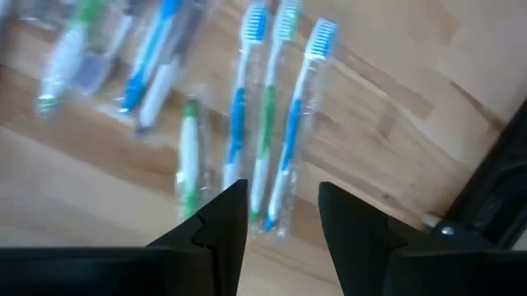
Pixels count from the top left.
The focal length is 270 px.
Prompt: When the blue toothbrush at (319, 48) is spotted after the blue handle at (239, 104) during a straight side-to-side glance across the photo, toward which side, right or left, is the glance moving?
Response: right

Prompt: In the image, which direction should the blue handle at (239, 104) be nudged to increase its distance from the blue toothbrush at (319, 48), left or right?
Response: left

